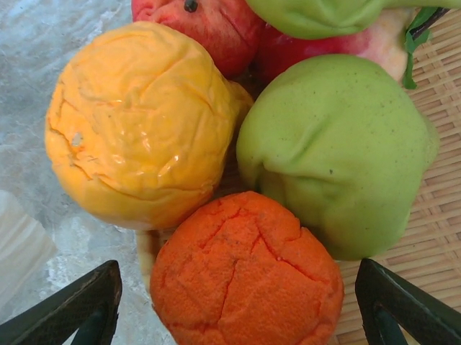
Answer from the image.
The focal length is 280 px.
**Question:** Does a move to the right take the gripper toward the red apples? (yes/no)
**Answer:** no

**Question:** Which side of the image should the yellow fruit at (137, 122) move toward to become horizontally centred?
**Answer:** right

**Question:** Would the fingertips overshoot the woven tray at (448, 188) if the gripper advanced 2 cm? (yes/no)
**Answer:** no

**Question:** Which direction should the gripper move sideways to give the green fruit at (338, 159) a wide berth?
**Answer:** left

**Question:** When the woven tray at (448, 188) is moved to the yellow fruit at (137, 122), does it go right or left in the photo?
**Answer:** left

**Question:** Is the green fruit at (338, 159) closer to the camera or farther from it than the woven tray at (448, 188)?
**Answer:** closer

